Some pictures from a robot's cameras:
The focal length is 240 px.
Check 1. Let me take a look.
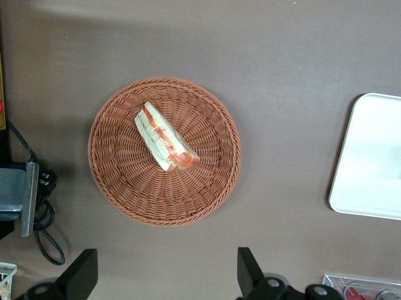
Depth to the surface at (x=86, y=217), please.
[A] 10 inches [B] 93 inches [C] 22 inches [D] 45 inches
[C] 22 inches
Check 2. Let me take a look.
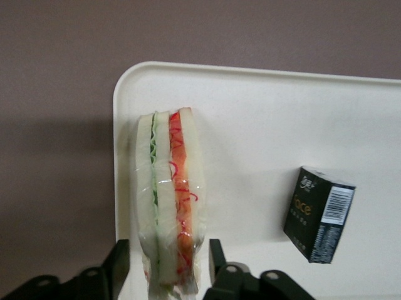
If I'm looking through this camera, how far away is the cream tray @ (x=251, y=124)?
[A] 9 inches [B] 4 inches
[A] 9 inches
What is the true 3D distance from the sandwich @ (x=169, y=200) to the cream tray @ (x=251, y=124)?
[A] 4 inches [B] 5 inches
[B] 5 inches
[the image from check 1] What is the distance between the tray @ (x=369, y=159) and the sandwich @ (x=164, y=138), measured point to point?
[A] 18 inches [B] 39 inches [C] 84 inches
[A] 18 inches
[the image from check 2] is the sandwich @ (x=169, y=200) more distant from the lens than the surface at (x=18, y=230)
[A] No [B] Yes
[A] No
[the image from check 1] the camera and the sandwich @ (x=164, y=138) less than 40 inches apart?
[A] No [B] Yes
[B] Yes
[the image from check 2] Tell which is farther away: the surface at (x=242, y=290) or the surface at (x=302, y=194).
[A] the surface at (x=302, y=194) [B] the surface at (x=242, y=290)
[A] the surface at (x=302, y=194)
